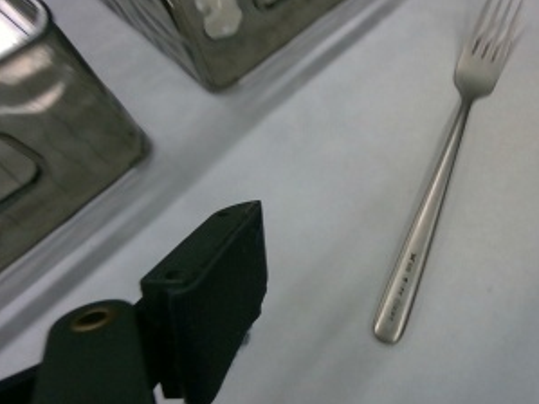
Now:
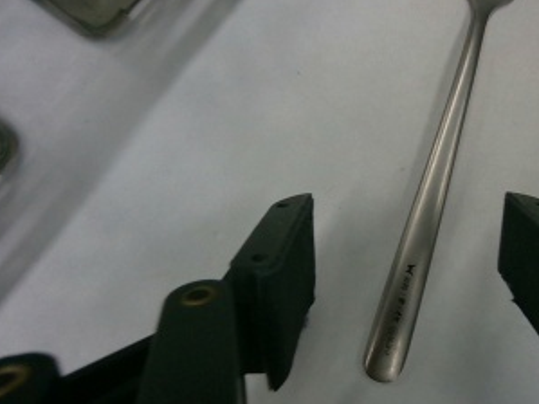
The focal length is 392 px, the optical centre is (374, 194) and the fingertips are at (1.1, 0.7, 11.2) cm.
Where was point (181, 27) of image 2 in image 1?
[270, 91]
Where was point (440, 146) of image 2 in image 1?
[438, 178]
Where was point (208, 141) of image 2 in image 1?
[277, 161]
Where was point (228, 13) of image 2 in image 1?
[302, 86]
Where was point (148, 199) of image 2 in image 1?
[230, 193]
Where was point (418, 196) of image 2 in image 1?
[421, 208]
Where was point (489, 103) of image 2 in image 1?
[472, 155]
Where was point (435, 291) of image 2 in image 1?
[431, 276]
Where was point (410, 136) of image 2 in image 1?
[416, 170]
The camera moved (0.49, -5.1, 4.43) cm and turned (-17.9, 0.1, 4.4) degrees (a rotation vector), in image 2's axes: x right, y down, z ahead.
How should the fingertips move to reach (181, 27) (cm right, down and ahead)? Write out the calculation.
Match in image 1: (270, 91)
Lens distortion: small
Corrected for the turn = (270, 91) rotated by (17.9, -0.1, -4.4) degrees = (240, -47)
Disparity in y = -47 − 27 = -74 px
Pixels from centre = -47 − 194 = -241 px
Depth = (focal length × move down − pixels from centre × move ahead) ÷ disparity = (392 × (-5.1) − (-241) × 4.43) ÷ (-74) = (-1999.2 − (-1067.63)) ÷ (-74) = -931.57 ÷ (-74) = 12.6 cm
Right of the camera = (x − centre x) × depth ÷ focal length = (181 − 374) × 12.6 ÷ 392 = -6.2 cm
Down from the camera = (y − centre y) × depth ÷ focal length = (27 − 194) × 12.6 ÷ 392 = -5.4 cm
From the fingertips = (right, down, depth) − fingertips = (-6.2, -5.4, 12.6) − (1.1, 0.7, 11.2) = (-7.3, -6.1, 1.4) cm
Is that point where the fingertips would close? no
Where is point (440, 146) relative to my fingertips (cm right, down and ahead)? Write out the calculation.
Match in image 1: (438, 178)
Lens distortion: small
Corrected for the turn = (438, 178) rotated by (17.9, -0.1, -4.4) degrees = (435, 44)
Disparity in y = 44 − 146 = -102 px
Pixels from centre = 44 − 194 = -150 px
Depth = (focal length × move down − pixels from centre × move ahead) ÷ disparity = (392 × (-5.1) − (-150) × 4.43) ÷ (-102) = (-1999.2 − (-664.5)) ÷ (-102) = -1334.7 ÷ (-102) = 13.1 cm
Right of the camera = (x − centre x) × depth ÷ focal length = (440 − 374) × 13.1 ÷ 392 = 2.2 cm
Down from the camera = (y − centre y) × depth ÷ focal length = (146 − 194) × 13.1 ÷ 392 = -1.6 cm
From the fingertips = (right, down, depth) − fingertips = (2.2, -1.6, 13.1) − (1.1, 0.7, 11.2) = (1.1, -2.3, 1.9) cm
Is that point where the fingertips would close? no
